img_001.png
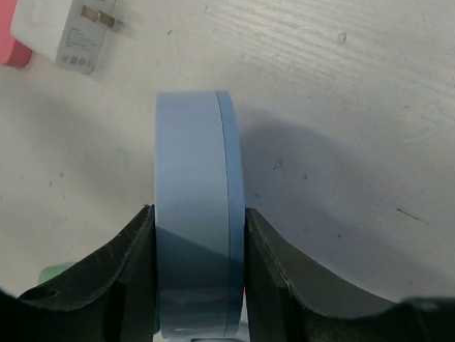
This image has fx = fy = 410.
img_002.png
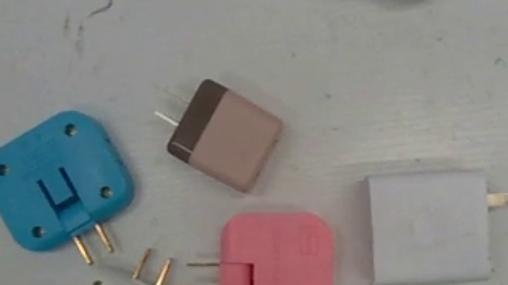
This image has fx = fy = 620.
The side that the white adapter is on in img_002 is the right.
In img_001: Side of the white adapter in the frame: left.
